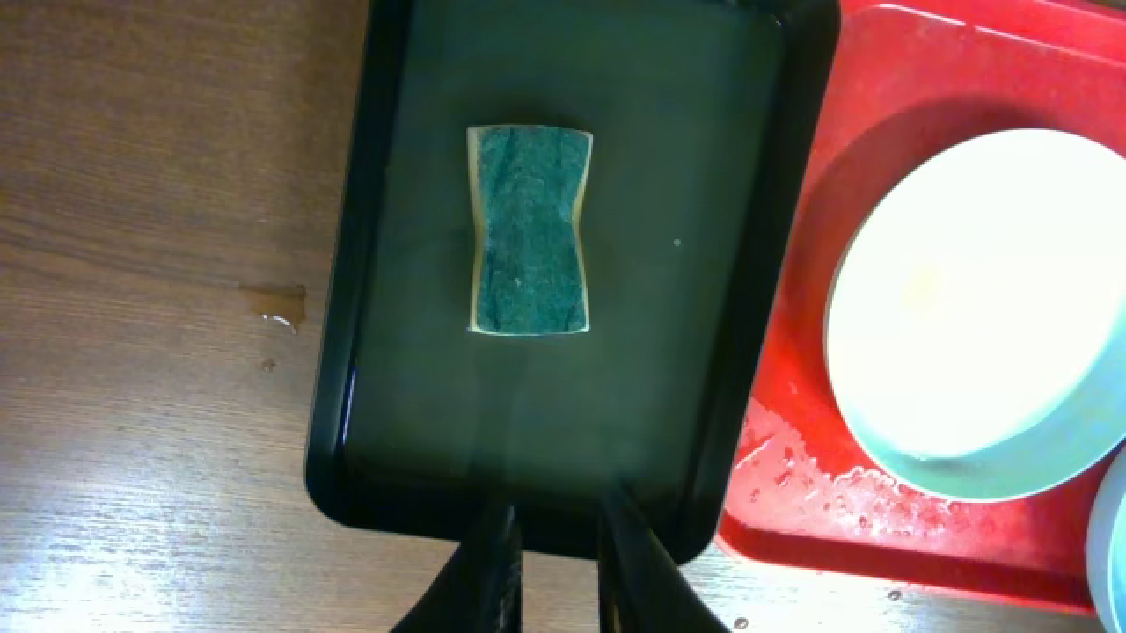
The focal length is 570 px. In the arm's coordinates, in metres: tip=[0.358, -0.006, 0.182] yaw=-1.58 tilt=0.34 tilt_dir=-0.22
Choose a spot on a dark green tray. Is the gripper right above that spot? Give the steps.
Dark green tray: at (463, 415)
Going straight down, the gripper lands at: (532, 338)
Error right in the image ≈ -0.035 m
Error up in the image ≈ -0.039 m
Image right, in the arm's axes = (cos(yaw), sin(yaw)) = (cos(-1.58), sin(-1.58)) = (-0.009, -1.000)
Image up, in the arm's axes = (-sin(yaw), cos(yaw)) = (1.000, -0.009)
Move = error right · image right + error up · image up = -0.035 · (-0.009, -1.000) + (-0.039) · (1.000, -0.009) = (-0.039, 0.035) m
New position = tip + move = (0.358, -0.006) + (-0.039, 0.035) = (0.319, 0.029) m
Length of the move = √((-0.039)² + 0.035²) = 0.052 m
Lined up (within 0.02 m)? 0.052 ≥ 0.02, so no
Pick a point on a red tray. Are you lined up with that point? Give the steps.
Red tray: at (956, 69)
Going straight down, the gripper lands at: (532, 338)
Error right in the image ≈ 0.210 m
Error up in the image ≈ 0.136 m
Image right, in the arm's axes = (cos(yaw), sin(yaw)) = (cos(-1.58), sin(-1.58)) = (-0.009, -1.000)
Image up, in the arm's axes = (-sin(yaw), cos(yaw)) = (1.000, -0.009)
Move = error right · image right + error up · image up = 0.210 · (-0.009, -1.000) + 0.136 · (1.000, -0.009) = (0.134, -0.211) m
New position = tip + move = (0.358, -0.006) + (0.134, -0.211) = (0.492, -0.217) m
Length of the move = √(0.134² + (-0.211)²) = 0.250 m
Lined up (within 0.02 m)? 0.250 ≥ 0.02, so no
